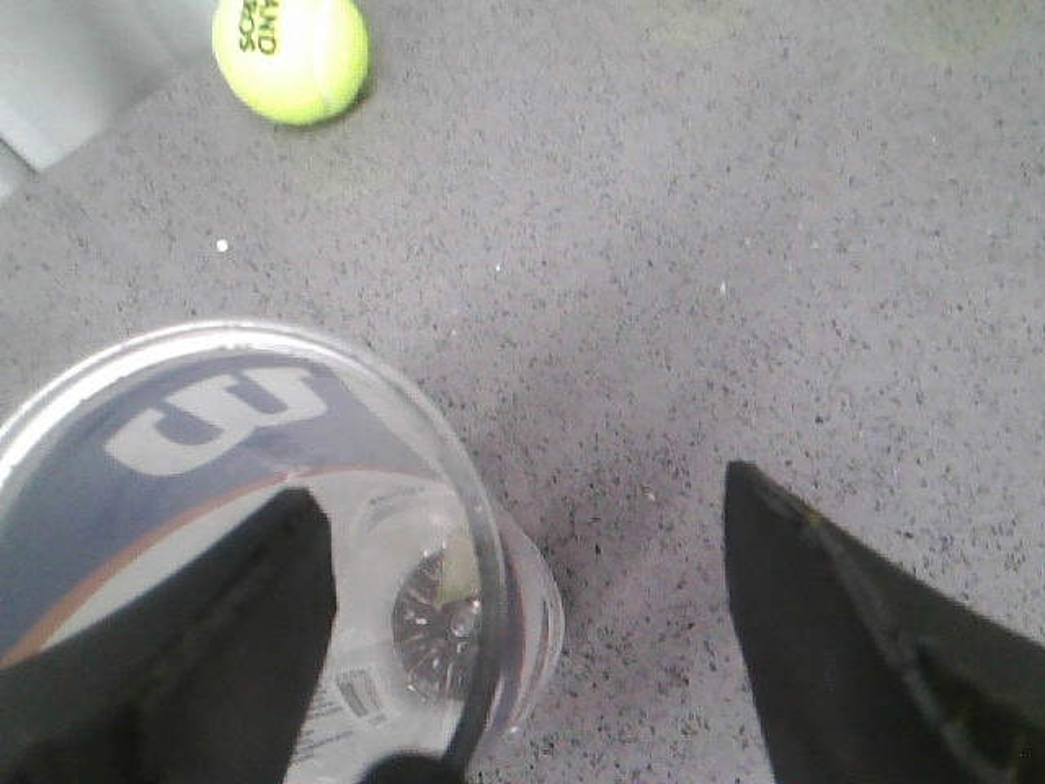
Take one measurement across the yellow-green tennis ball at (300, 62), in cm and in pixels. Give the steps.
Physical span ~ 6.8 cm
Endpoints: (217, 62), (366, 62)
Span in pixels = 366 - 217 = 149 px
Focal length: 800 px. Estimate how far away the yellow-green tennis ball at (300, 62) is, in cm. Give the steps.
Distance = focal length * physical span / span in pixels = 800 * 6.8 / 149 = 36.5 cm
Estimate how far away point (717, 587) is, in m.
0.295
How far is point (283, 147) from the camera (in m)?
0.409
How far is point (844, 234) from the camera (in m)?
0.344
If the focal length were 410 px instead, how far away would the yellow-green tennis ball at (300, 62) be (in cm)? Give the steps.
Distance = focal length * physical span / span in pixels = 410 * 6.8 / 149 = 18.7 cm
